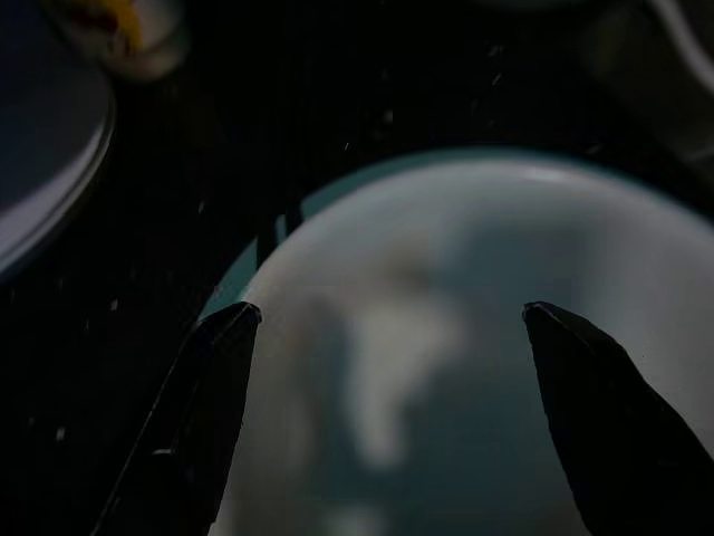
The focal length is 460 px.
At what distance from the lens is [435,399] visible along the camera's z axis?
0.482ft

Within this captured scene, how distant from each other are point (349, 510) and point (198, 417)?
0.082 meters

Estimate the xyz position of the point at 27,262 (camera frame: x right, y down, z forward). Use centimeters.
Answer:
(-17.9, -0.1, 24.6)

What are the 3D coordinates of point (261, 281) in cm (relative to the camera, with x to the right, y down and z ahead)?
(-2.8, 0.5, 13.4)

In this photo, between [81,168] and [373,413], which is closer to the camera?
[373,413]

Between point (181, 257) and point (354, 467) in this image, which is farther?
point (181, 257)

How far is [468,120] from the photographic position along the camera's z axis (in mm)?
248

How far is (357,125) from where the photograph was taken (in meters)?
0.259

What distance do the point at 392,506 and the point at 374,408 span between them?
30 mm

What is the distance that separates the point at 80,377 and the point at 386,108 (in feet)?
0.687

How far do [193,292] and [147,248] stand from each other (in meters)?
0.043

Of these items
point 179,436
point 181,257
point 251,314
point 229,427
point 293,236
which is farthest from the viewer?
point 181,257

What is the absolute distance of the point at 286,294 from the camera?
140 millimetres

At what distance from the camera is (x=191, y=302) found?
216mm

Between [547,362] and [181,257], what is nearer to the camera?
[547,362]

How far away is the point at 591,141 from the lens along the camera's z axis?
22.8 centimetres

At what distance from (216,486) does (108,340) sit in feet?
0.539

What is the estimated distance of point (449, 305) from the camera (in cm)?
15.7

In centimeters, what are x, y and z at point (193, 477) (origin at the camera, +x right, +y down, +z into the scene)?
(-2.5, 3.3, 7.0)

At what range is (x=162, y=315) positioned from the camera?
21.6 centimetres

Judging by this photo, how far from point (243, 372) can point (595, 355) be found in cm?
7.1

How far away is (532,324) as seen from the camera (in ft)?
0.353

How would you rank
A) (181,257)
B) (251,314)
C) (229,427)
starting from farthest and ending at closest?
(181,257) → (251,314) → (229,427)
